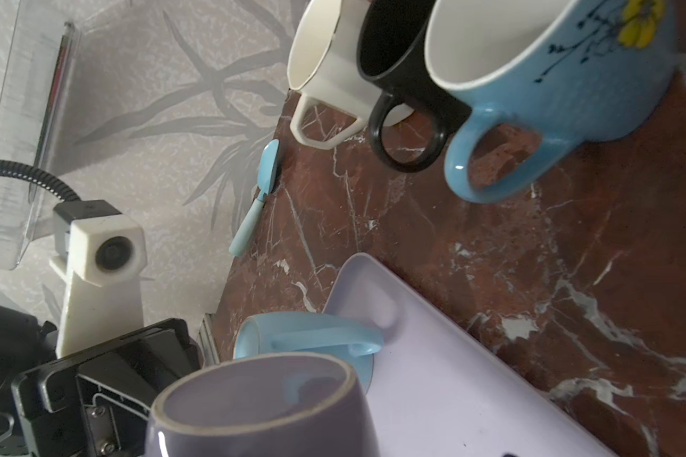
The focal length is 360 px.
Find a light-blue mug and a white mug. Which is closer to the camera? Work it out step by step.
Light-blue mug: at (550, 41), depth ≈ 13.1 cm
White mug: at (326, 79), depth ≈ 29.0 cm
Depths: 13.1 < 29.0
Closer: light-blue mug
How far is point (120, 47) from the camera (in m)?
0.584
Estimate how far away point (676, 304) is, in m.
0.163
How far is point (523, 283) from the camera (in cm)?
22.3
